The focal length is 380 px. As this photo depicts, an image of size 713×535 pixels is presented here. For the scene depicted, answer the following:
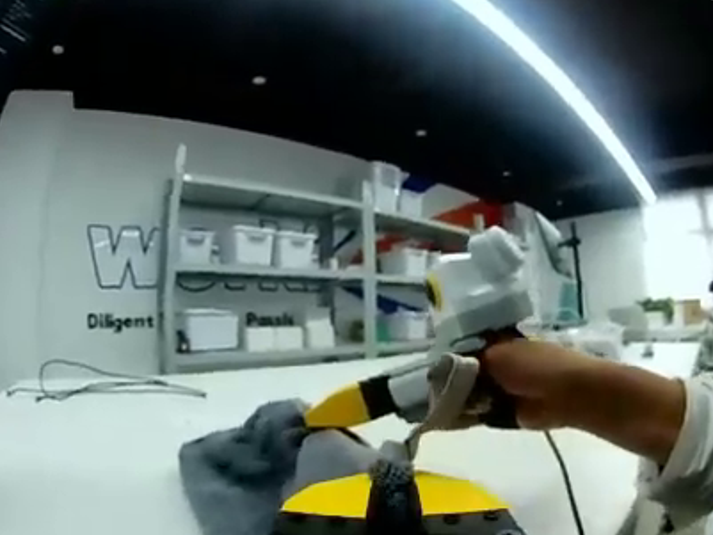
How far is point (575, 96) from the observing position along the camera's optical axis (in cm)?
241.3

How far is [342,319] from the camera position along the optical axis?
3483 mm

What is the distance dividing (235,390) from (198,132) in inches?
107.62

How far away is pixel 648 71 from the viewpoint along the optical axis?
88.44 inches

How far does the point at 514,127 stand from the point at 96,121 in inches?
148.02

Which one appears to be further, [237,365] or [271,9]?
[237,365]

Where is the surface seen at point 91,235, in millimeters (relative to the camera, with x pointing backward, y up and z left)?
(-2290, 288, 1961)

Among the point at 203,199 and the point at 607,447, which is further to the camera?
the point at 203,199

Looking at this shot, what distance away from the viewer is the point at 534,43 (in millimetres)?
1940

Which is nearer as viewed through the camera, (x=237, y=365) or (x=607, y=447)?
(x=607, y=447)

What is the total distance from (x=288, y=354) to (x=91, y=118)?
251.3cm

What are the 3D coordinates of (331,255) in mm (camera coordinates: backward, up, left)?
(-3468, 116, 229)

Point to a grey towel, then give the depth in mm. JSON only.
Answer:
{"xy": [239, 463], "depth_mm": 318}

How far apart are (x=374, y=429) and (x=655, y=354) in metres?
1.164

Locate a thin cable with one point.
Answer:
(100, 386)

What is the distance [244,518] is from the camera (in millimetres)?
241

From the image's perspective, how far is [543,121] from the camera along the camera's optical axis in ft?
10.478

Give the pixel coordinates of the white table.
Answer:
(11,523)

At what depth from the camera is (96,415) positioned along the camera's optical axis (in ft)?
1.774

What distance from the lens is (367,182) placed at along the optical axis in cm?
300.1
